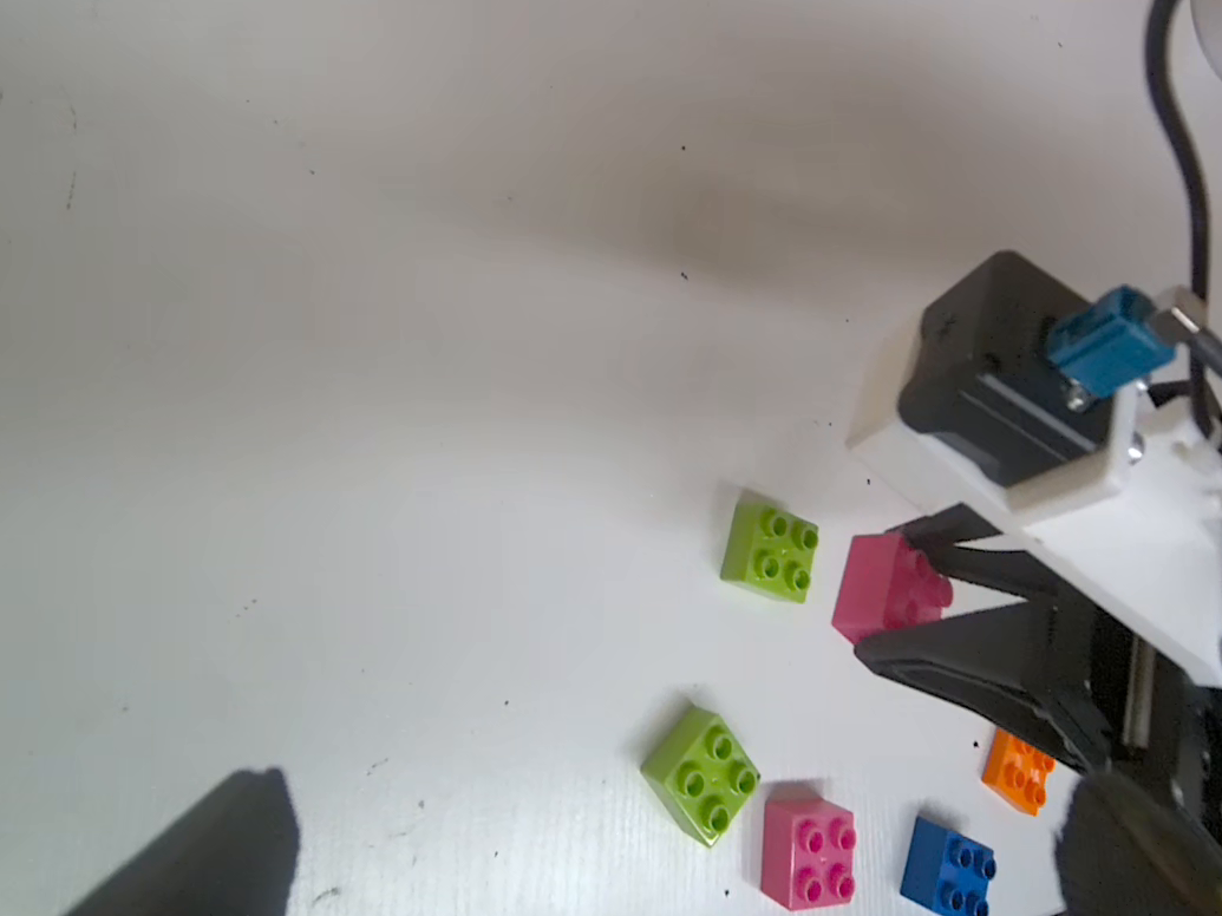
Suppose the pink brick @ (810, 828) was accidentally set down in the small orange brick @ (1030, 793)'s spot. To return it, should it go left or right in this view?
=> left
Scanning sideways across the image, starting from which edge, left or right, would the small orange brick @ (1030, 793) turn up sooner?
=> right
